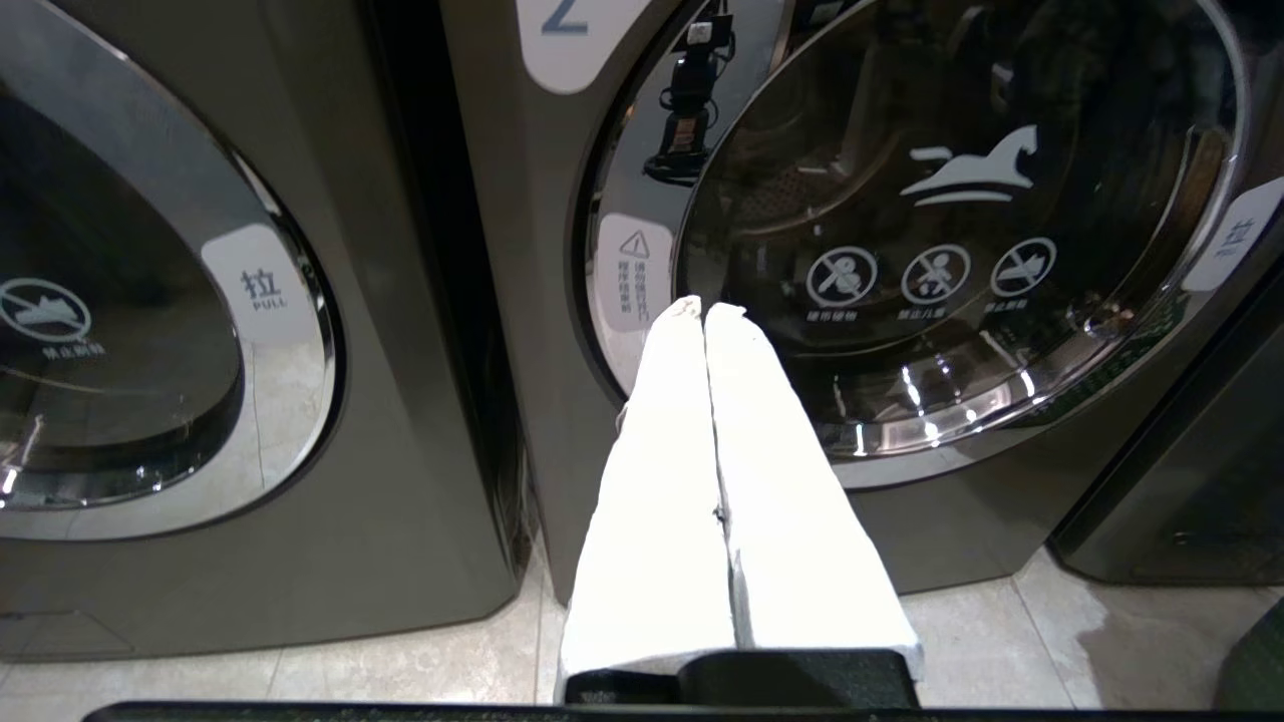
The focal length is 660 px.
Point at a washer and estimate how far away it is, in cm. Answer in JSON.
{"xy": [737, 151], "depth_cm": 43.5}
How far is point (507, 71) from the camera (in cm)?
38.2
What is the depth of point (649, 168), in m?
0.432
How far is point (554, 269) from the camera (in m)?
0.487
